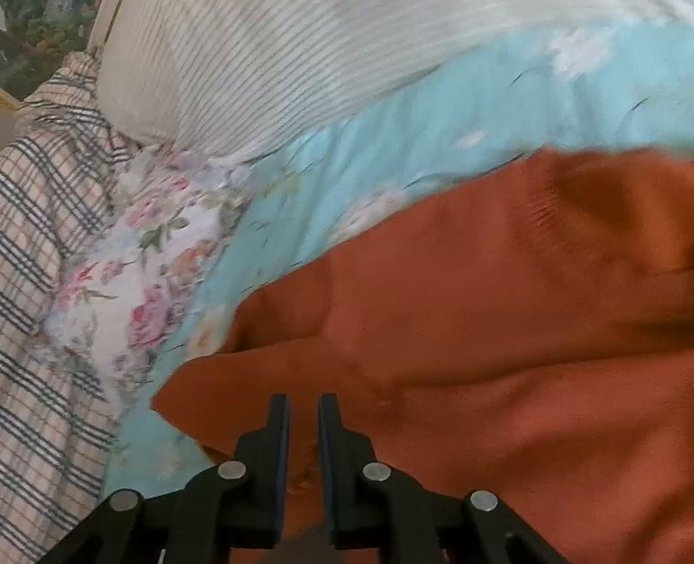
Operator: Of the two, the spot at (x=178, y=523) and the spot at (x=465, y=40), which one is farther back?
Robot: spot at (x=465, y=40)
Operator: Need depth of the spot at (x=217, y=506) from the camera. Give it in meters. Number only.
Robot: 0.059
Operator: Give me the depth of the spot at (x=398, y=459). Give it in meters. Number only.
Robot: 0.175
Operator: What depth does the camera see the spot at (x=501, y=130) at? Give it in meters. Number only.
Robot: 0.271
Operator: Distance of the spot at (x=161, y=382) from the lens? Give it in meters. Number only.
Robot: 0.463
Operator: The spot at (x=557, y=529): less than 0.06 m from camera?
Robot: no
